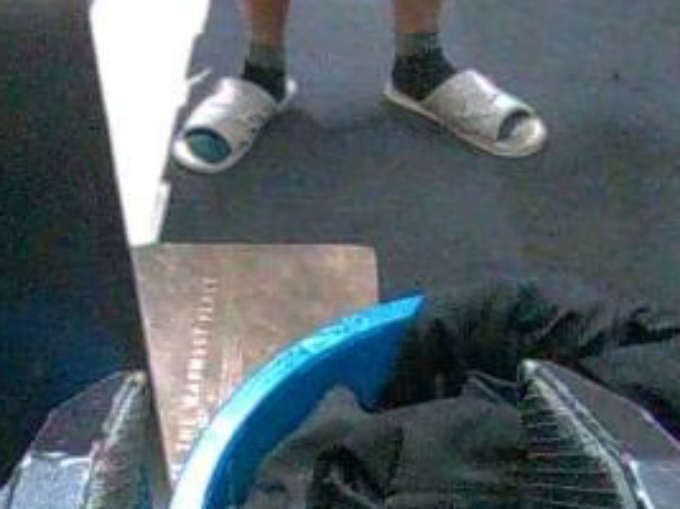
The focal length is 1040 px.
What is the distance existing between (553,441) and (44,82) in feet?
0.864

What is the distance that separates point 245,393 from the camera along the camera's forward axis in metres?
0.426

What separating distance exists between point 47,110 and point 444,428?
0.182 meters

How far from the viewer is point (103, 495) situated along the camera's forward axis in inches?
3.29

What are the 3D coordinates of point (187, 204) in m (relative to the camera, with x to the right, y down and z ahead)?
(-0.190, -0.060, 1.273)

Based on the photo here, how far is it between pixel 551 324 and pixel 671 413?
6.0cm

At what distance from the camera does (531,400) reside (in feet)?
0.362

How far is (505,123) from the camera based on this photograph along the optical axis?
1.368 metres

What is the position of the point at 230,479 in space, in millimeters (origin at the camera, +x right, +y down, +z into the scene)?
(-44, 89, 408)

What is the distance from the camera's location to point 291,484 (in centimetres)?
43.4

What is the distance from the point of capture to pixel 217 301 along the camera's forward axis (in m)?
1.149

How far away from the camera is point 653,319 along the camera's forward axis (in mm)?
473

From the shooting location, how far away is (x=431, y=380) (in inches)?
18.75

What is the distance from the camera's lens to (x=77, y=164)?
0.365 meters

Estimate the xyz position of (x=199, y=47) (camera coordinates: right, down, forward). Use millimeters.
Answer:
(-212, -310, 1554)
